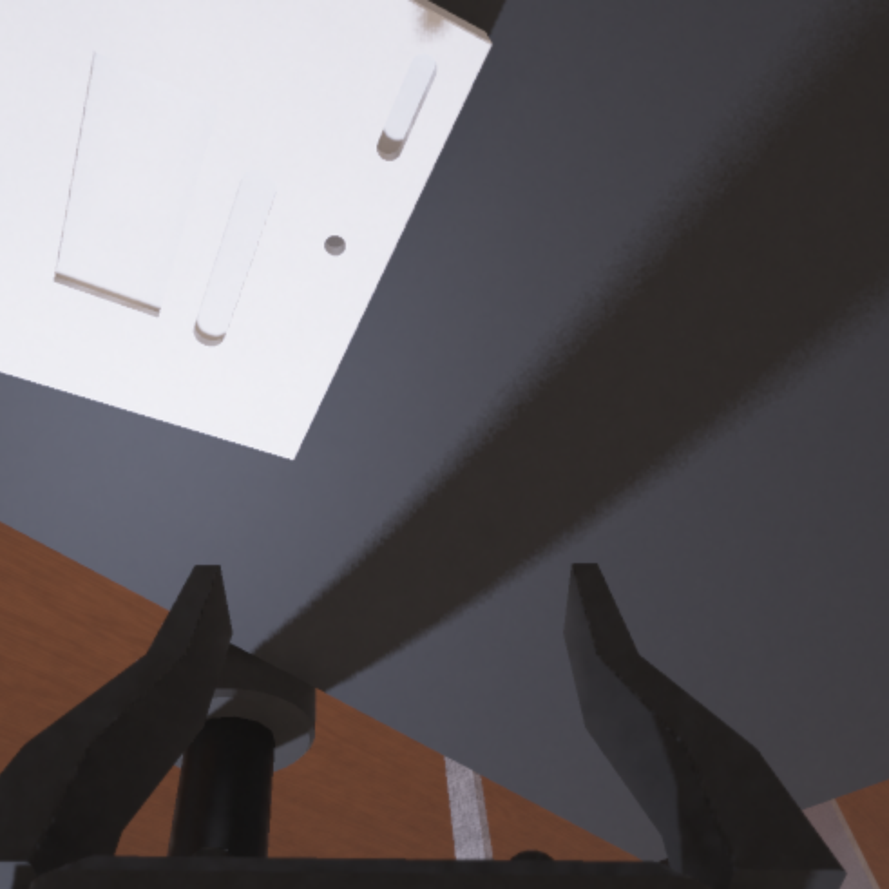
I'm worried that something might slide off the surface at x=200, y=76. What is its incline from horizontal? about 0 deg
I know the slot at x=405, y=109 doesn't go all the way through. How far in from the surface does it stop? about 6 mm
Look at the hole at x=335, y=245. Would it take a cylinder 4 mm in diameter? yes
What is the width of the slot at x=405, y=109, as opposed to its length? about 7 mm
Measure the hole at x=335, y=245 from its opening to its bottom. about 6 mm
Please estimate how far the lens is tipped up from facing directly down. about 40 deg
